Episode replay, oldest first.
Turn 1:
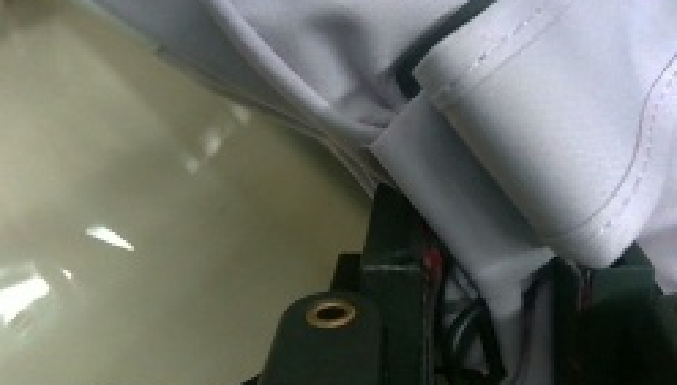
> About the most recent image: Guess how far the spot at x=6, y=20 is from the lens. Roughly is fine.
about 27 cm
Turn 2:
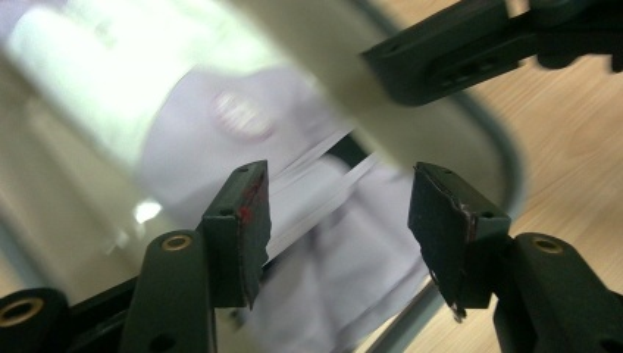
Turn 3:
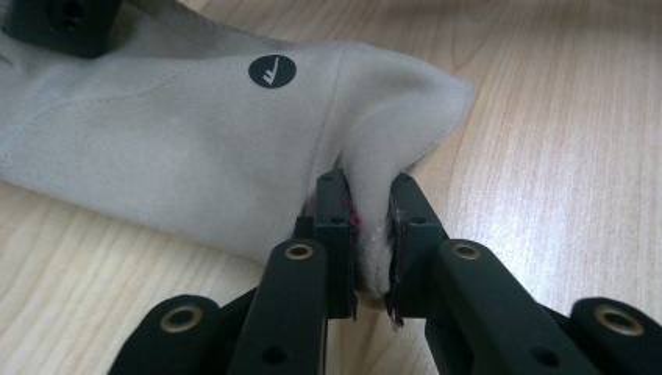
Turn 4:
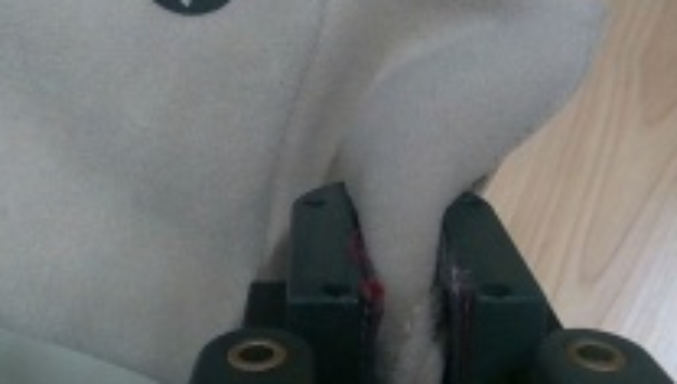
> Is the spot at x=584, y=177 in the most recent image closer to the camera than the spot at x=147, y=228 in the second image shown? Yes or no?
no
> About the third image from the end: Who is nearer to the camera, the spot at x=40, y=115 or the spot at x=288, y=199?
the spot at x=288, y=199
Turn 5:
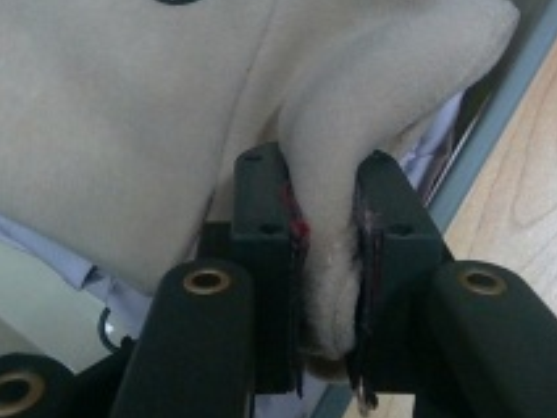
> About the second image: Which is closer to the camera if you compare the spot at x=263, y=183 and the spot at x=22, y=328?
the spot at x=22, y=328
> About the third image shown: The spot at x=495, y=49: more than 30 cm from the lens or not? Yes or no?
no
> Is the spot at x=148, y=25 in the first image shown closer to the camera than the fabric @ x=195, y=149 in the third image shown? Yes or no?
yes
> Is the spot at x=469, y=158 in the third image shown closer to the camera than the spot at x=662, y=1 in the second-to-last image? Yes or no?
yes
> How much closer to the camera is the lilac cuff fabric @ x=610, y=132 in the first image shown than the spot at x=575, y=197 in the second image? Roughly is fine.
18 cm
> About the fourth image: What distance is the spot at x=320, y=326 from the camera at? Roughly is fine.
about 8 cm
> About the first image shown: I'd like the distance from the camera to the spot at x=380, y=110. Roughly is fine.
about 9 cm
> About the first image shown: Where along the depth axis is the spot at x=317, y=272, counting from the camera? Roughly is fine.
about 25 cm
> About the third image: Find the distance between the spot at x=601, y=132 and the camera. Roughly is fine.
about 13 cm
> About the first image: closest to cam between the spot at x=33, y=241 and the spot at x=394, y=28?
the spot at x=394, y=28
